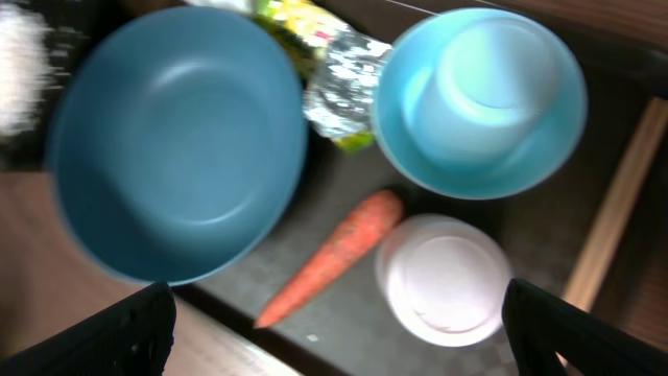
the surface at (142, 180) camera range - 29 cm.
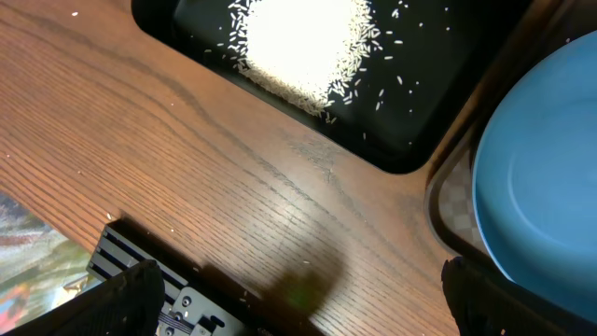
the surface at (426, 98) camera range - 25 cm.
